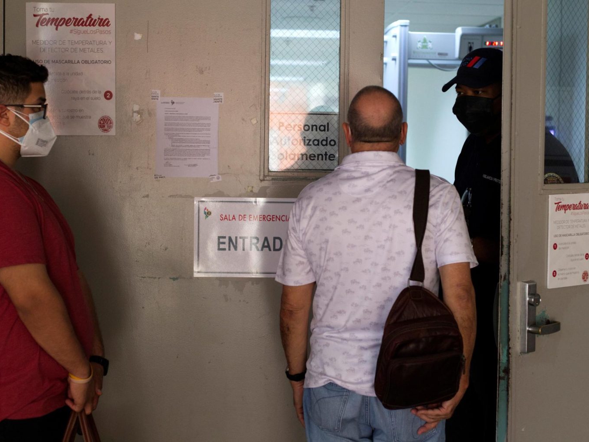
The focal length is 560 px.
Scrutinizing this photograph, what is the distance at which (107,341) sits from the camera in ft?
7.95

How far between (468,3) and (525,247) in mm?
5345

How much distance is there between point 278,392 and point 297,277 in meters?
0.90

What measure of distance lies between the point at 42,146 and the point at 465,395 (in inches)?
81.6

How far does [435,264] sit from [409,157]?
425cm

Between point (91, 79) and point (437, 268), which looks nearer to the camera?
point (437, 268)

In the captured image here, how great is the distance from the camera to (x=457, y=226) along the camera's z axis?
1657mm

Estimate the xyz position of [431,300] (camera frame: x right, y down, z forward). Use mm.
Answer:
(383, 223, 1583)

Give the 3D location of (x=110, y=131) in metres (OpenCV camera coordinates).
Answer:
(-0.79, -0.38, 2.41)

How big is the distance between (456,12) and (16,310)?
22.1 ft

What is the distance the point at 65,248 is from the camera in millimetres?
1724

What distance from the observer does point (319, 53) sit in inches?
98.2

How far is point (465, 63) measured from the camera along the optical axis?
257cm

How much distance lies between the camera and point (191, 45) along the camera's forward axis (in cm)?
241

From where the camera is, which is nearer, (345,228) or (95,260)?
(345,228)

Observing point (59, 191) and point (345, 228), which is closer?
point (345, 228)

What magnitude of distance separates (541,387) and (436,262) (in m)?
0.77

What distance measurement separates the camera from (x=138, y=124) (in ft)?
7.92

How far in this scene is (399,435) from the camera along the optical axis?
165 cm

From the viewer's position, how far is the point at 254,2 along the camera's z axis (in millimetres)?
2427

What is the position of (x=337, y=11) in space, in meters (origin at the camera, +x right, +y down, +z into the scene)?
(0.19, -0.92, 2.48)
